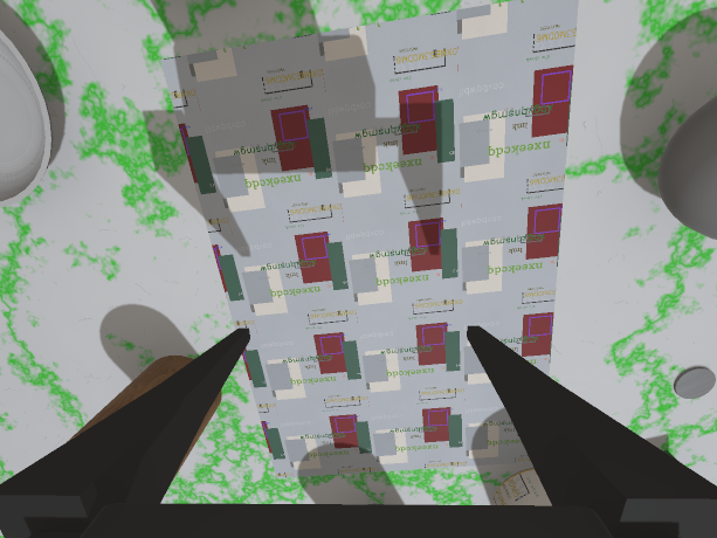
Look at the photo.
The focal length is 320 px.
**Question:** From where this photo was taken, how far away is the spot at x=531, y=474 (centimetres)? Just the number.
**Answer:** 23.9

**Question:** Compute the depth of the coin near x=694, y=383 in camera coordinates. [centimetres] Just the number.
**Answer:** 21.7

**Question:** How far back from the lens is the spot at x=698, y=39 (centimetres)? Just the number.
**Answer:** 15.9

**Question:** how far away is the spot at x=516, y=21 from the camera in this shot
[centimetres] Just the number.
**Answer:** 15.8

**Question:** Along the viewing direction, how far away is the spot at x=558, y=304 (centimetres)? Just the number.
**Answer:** 20.4

